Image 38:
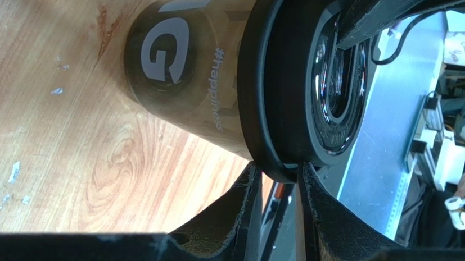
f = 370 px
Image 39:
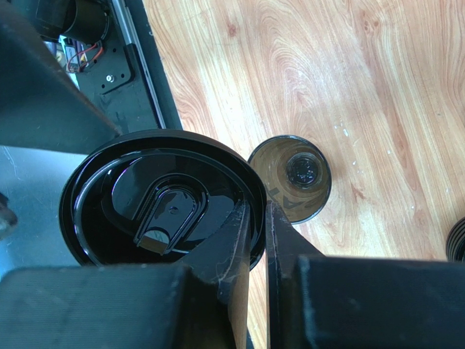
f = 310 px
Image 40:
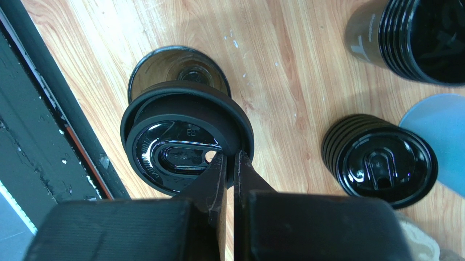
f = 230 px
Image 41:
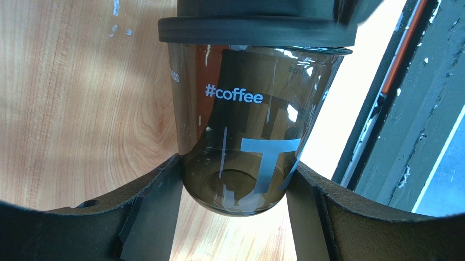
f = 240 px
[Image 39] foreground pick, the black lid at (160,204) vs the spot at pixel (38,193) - The black lid at (160,204).
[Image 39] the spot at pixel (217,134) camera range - 43.5 cm.
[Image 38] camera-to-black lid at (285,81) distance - 12.3 cm.
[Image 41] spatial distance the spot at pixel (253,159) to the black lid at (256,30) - 5.2 cm.
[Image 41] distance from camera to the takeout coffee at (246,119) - 9.2 cm.
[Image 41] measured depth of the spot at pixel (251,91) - 8.6 cm.
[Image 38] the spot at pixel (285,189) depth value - 36.6 cm.
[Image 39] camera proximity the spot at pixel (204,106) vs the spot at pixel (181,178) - The spot at pixel (181,178).
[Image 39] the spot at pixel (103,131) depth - 14.3 cm.
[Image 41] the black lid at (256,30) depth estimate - 7.3 cm.
